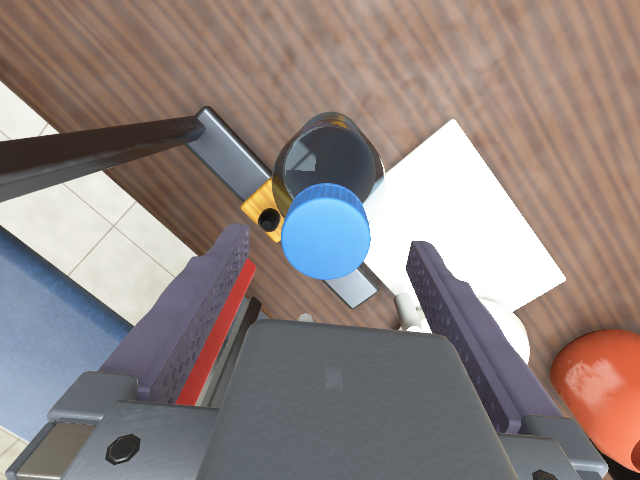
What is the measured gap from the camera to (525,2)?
0.312m

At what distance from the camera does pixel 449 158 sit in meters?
0.364

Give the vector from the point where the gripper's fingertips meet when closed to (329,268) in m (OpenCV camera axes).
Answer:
(-0.001, 0.007, -0.041)

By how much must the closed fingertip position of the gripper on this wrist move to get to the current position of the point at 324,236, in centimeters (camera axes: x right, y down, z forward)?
(-0.3, -0.5, -4.6)

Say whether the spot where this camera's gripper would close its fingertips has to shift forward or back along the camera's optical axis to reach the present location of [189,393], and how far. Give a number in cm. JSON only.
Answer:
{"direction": "back", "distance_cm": 2.8}

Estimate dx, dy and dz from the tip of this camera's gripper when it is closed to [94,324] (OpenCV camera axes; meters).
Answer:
(-0.126, 0.042, 0.009)

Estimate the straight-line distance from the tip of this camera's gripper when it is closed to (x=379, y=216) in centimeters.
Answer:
23.7

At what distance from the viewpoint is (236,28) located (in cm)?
32.9

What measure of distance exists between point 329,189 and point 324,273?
33 millimetres

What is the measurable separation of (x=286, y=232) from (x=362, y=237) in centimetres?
2.8

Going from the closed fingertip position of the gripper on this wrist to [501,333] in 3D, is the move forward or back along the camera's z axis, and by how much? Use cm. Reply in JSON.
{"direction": "back", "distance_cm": 6.6}

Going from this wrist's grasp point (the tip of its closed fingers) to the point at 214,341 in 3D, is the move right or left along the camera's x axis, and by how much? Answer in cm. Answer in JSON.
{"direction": "left", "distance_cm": 5.9}

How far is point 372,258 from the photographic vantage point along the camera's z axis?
416mm

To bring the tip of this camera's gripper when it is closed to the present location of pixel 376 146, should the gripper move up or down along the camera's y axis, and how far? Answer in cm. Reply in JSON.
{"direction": "up", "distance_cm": 10.8}

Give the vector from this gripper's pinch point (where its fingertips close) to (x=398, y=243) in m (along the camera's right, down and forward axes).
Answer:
(0.092, 0.001, 0.238)

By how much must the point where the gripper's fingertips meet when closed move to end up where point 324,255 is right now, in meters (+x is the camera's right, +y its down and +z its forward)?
(-0.003, 0.002, -0.043)

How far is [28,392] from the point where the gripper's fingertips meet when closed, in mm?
205

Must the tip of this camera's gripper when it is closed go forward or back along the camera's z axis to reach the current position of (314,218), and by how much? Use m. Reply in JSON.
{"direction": "back", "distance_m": 0.049}

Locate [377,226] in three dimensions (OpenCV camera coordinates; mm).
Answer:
(69, -16, 399)

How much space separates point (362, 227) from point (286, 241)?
0.094 feet
